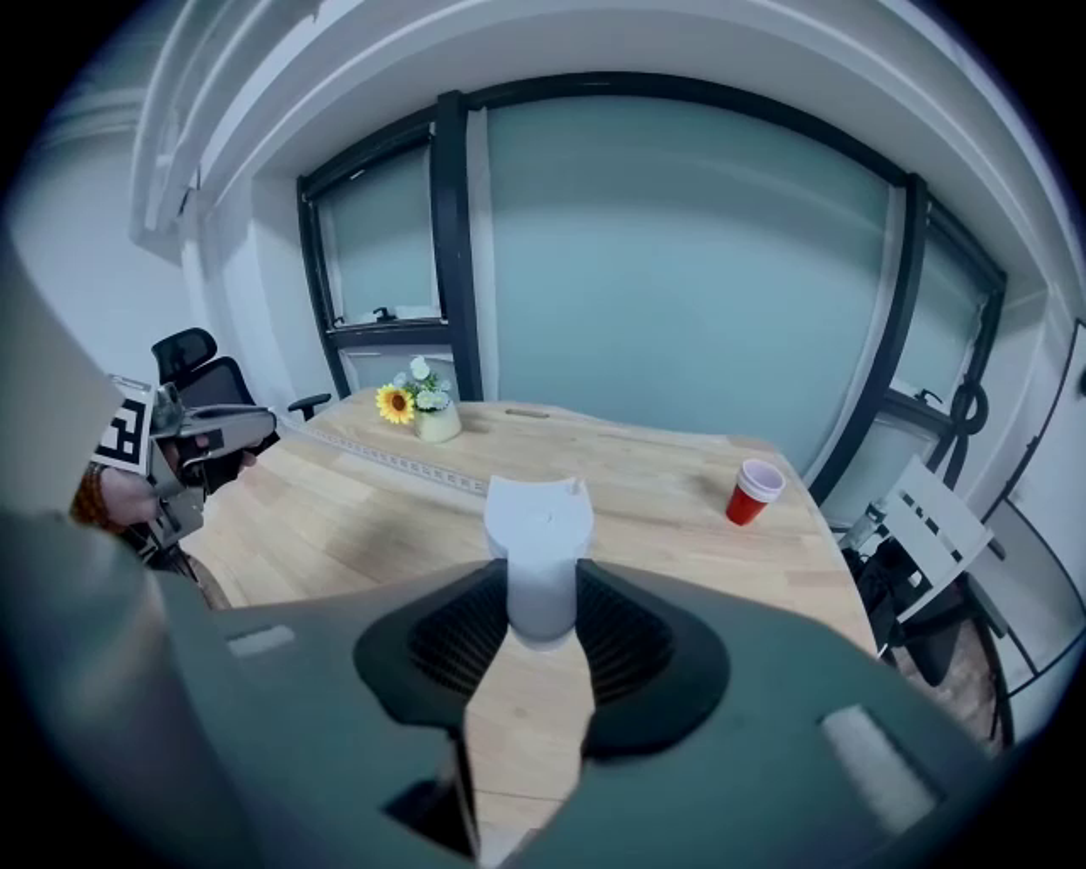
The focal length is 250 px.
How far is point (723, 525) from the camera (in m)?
0.36
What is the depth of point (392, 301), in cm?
98.0
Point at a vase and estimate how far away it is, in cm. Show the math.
Location: (435, 426)
Endpoints: (417, 429), (458, 419)
Apparent size = sqrt((458 - 417)^2 + (429 - 419)^2) = 42 px
Actual size ≈ 9.6 cm
Distance from the camera = focal length * actual size / apparent size = 250 * 9.6 / 42 = 57.1 cm
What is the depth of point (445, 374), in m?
1.10
